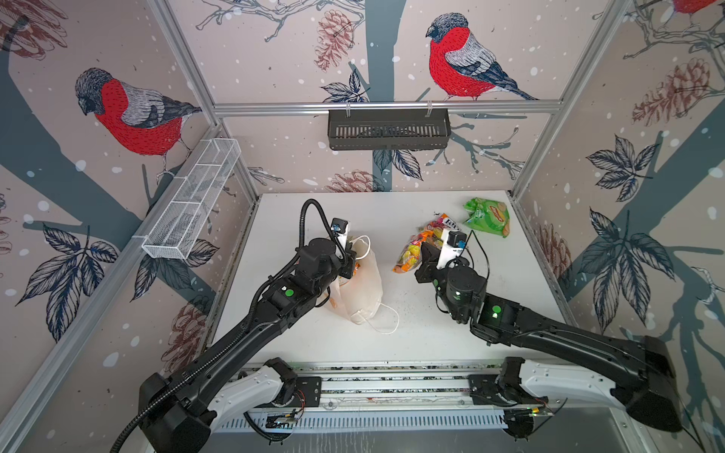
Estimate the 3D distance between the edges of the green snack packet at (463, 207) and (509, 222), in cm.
18.1
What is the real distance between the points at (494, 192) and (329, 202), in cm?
75.0
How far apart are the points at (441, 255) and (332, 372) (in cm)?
50.4
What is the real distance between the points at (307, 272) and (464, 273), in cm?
30.4
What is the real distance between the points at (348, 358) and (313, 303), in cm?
35.9
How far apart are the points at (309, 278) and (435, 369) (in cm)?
52.1
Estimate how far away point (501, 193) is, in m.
1.233
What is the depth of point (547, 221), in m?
1.049
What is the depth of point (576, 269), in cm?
89.1
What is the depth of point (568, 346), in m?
0.462
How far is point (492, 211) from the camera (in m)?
1.072
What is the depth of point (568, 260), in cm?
93.6
